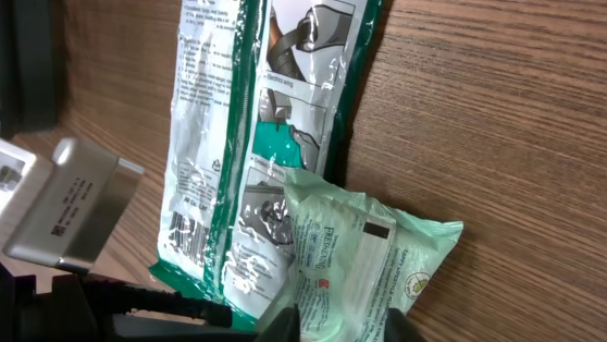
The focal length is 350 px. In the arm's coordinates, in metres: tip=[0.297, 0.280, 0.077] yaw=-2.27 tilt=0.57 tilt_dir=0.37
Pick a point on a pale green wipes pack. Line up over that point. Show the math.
Pale green wipes pack: at (372, 251)
Where the gripper would land: (413, 259)
Gap right in the picture ≈ -0.016 m
Gap up in the picture ≈ 0.002 m
Picture right, in the arm's axes = (cos(yaw), sin(yaw)) = (cos(-2.27), sin(-2.27)) = (-0.644, -0.765)
Picture up, in the arm's axes = (-sin(yaw), cos(yaw)) = (0.765, -0.644)
Move = gap right * picture right + gap up * picture up = -0.016 * (-0.644, -0.765) + 0.002 * (0.765, -0.644) = (0.012, 0.011) m
Goal = tip + move = (0.297, 0.280) + (0.012, 0.011) = (0.309, 0.291) m
Distance to move = sqrt(0.012^2 + 0.011^2) = 0.016 m
Already lined up (within 0.02 m)? 0.016 < 0.02, so yes
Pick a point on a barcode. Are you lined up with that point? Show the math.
Barcode: at (188, 235)
Where the gripper would land: (413, 259)
Gap right in the picture ≈ -0.165 m
Gap up in the picture ≈ -0.018 m (as if seen from straight overhead; perspective puts the point's pixel above the landing spot)
Picture right, in the arm's axes = (cos(yaw), sin(yaw)) = (cos(-2.27), sin(-2.27)) = (-0.644, -0.765)
Picture up, in the arm's axes = (-sin(yaw), cos(yaw)) = (0.765, -0.644)
Move = gap right * picture right + gap up * picture up = -0.165 * (-0.644, -0.765) + (-0.018) * (0.765, -0.644) = (0.092, 0.138) m
Goal = tip + move = (0.297, 0.280) + (0.092, 0.138) = (0.389, 0.418) m
Distance to move = sqrt(0.092^2 + 0.138^2) = 0.166 m
Lined up (within 0.02 m)? 0.166 >= 0.02, so no
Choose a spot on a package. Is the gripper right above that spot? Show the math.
Package: at (271, 60)
Where the gripper would land: (413, 259)
Gap right in the picture ≈ -0.086 m
Gap up in the picture ≈ 0.090 m
Picture right, in the arm's axes = (cos(yaw), sin(yaw)) = (cos(-2.27), sin(-2.27)) = (-0.644, -0.765)
Picture up, in the arm's axes = (-sin(yaw), cos(yaw)) = (0.765, -0.644)
Move = gap right * picture right + gap up * picture up = -0.086 * (-0.644, -0.765) + 0.090 * (0.765, -0.644) = (0.124, 0.008) m
Goal = tip + move = (0.297, 0.280) + (0.124, 0.008) = (0.421, 0.288) m
Distance to move = sqrt(0.124^2 + 0.008^2) = 0.124 m
Lined up (within 0.02 m)? 0.124 >= 0.02, so no
